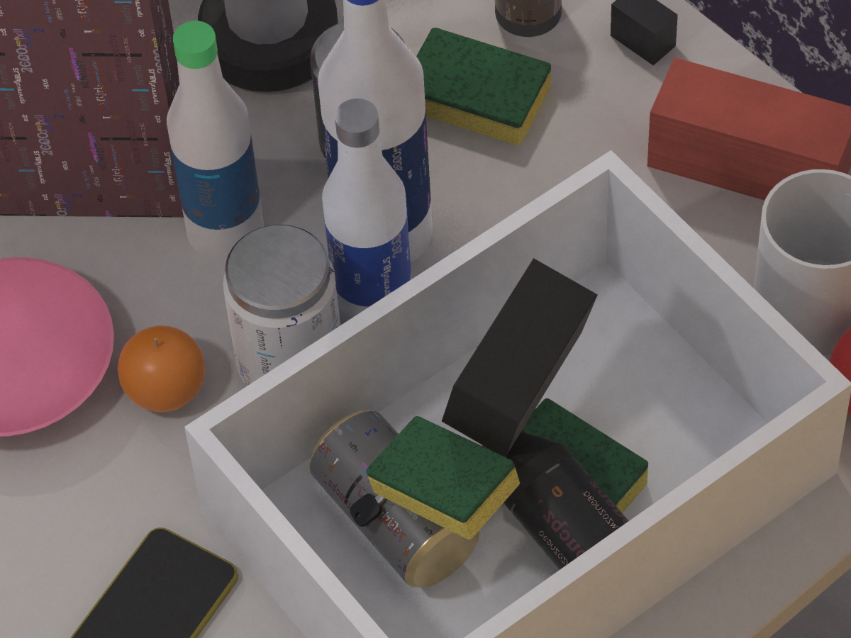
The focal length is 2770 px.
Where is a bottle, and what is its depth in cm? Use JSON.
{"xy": [211, 147], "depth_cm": 201.6}
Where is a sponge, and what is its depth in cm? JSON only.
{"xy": [482, 86], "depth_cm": 218.1}
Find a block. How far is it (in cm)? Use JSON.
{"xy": [644, 28], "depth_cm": 219.7}
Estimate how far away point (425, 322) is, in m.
1.998
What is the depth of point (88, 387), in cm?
204.3
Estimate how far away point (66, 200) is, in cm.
214.2
